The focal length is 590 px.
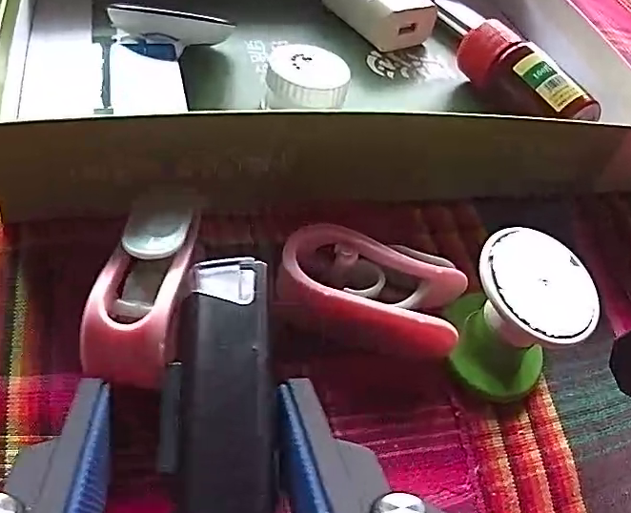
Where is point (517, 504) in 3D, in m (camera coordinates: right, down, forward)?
(0.052, 0.060, 0.131)

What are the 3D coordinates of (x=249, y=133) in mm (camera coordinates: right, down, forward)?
(-16, -30, 142)

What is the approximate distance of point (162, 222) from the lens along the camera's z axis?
0.133m

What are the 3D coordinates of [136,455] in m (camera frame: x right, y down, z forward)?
(-0.037, 0.043, 0.118)

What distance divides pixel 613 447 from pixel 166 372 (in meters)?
0.125

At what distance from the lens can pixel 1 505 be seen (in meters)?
0.070

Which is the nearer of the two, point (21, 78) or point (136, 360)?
point (136, 360)

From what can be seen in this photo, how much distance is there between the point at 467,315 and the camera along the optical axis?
157mm

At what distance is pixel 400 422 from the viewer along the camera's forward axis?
0.452 ft

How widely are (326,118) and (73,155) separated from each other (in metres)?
0.063

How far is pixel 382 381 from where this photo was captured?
5.66 inches

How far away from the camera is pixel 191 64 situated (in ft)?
0.662

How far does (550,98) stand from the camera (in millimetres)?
194

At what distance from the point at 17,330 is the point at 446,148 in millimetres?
126

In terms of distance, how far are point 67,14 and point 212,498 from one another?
7.97 inches

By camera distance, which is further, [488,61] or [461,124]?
[488,61]

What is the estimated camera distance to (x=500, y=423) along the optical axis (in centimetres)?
14.4

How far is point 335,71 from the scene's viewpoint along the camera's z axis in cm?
18.4

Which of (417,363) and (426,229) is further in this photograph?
(426,229)

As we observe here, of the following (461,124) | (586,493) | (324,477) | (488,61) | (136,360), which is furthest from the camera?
(488,61)

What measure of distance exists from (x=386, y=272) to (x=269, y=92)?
7.5 centimetres

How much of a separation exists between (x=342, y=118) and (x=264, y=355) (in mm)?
66

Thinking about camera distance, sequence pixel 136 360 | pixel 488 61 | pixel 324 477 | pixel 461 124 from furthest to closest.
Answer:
1. pixel 488 61
2. pixel 461 124
3. pixel 136 360
4. pixel 324 477
